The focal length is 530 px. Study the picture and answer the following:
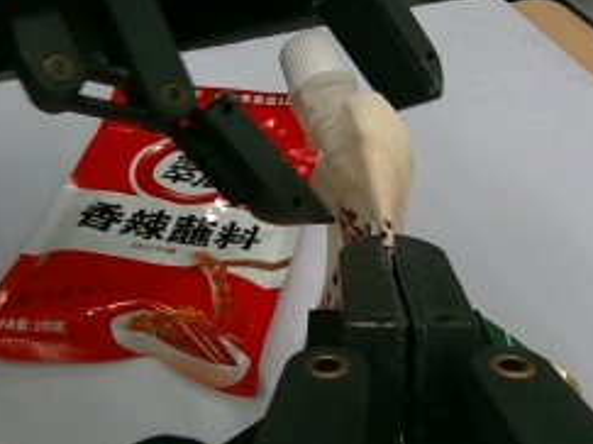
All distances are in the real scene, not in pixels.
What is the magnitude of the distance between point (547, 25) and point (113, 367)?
51.1cm

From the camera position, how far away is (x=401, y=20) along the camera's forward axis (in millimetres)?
151

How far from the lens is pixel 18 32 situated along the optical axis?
11.0 cm

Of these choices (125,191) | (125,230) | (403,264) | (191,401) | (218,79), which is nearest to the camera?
(403,264)

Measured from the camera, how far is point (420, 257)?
9.6cm

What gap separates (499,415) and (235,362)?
0.216 metres

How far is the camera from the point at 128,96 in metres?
0.129

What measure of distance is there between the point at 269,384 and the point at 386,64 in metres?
0.177

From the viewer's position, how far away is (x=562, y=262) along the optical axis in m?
0.321

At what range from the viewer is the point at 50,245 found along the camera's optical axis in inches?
12.62

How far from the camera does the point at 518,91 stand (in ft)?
1.418

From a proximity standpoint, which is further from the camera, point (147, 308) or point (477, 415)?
point (147, 308)

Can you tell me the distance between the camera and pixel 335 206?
130 millimetres

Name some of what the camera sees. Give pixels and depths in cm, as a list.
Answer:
- cap [313,64]: 10.9 cm

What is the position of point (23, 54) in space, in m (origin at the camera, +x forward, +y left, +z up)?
(0.111, 0.054, 0.033)

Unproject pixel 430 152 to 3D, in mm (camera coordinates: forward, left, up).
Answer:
(385, -99, 51)

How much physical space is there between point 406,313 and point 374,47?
0.101m

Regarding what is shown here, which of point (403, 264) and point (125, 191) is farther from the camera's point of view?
point (125, 191)
